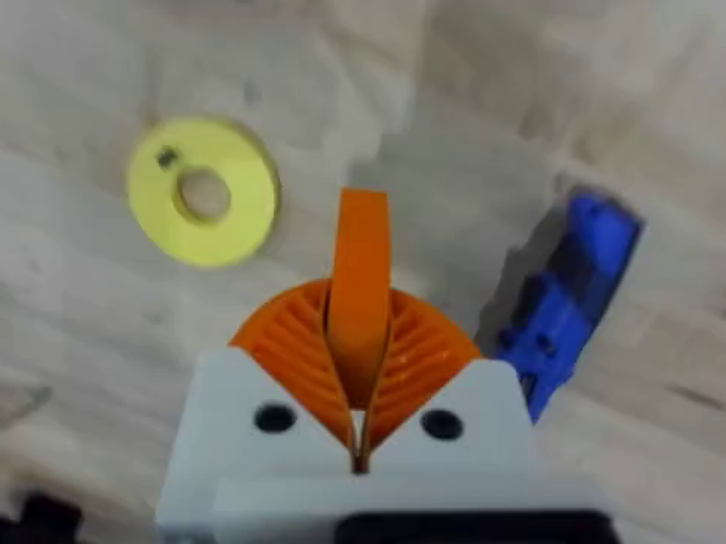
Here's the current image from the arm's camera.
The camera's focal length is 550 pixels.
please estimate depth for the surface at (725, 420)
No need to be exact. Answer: Approximately 43 centimetres.
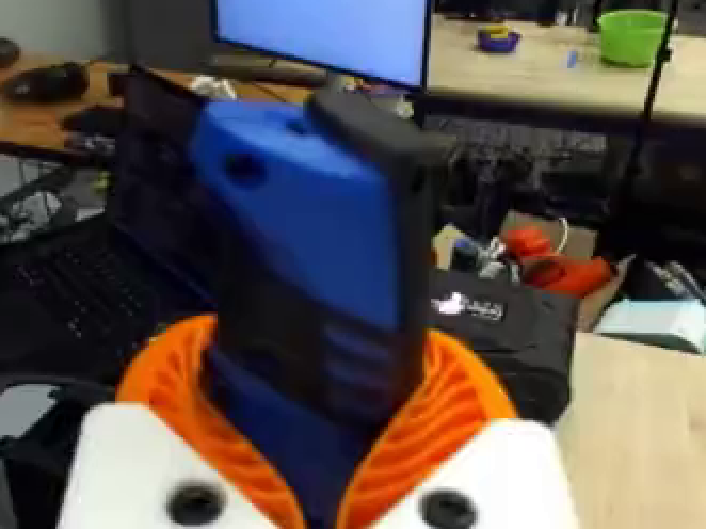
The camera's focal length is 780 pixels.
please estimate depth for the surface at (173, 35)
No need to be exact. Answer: Approximately 338 centimetres.
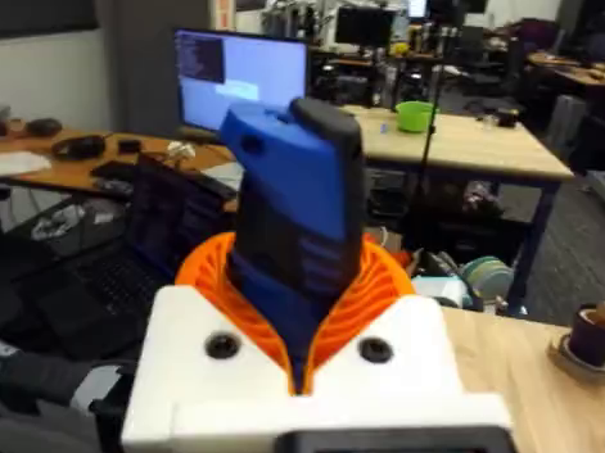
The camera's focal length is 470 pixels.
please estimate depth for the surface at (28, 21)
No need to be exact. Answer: Approximately 261 centimetres.
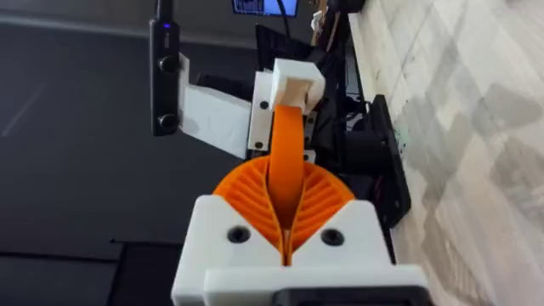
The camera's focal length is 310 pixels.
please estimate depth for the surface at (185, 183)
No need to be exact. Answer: Approximately 253 centimetres.
